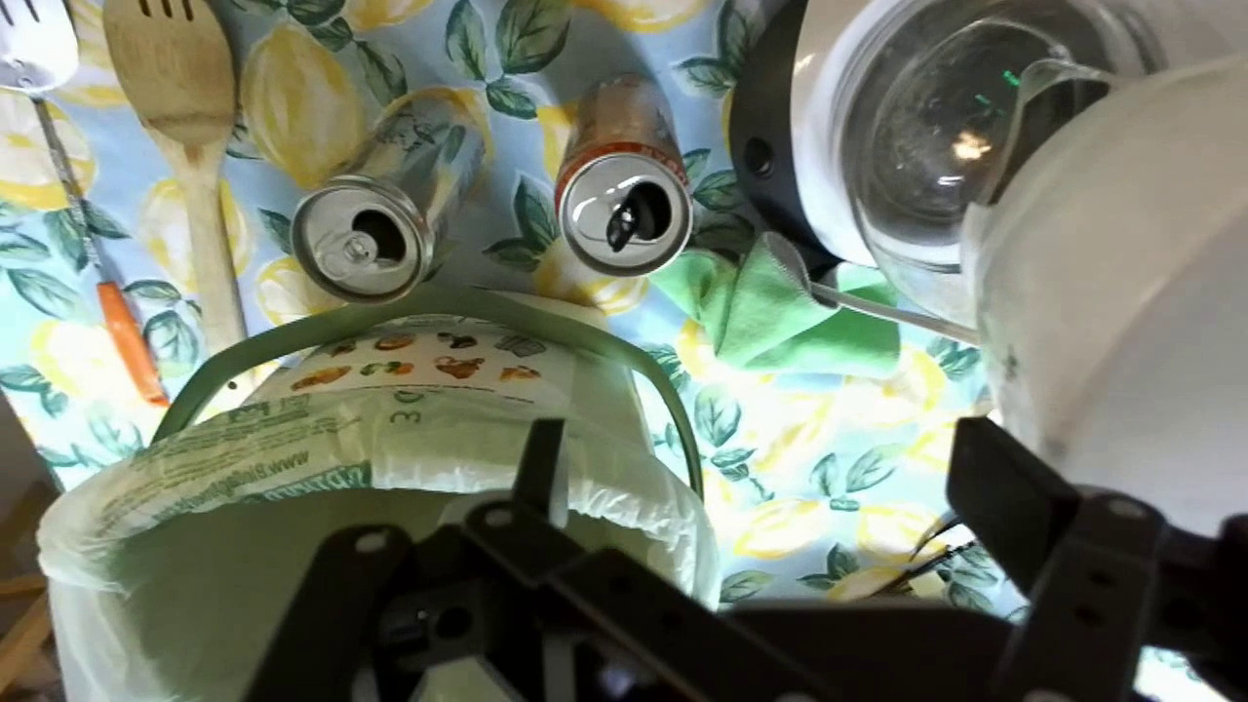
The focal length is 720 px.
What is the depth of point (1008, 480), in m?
0.135
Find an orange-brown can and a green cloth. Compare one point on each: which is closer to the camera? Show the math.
Orange-brown can: at (624, 175), depth: about 28.4 cm
Green cloth: at (781, 313), depth: about 43.2 cm
Comparison: 28.4 < 43.2
Answer: orange-brown can
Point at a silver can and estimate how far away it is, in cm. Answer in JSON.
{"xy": [390, 209], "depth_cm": 29.3}
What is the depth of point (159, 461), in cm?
30.2
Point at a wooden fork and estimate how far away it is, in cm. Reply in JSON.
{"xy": [185, 116], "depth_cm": 41.8}
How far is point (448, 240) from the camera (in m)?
0.459
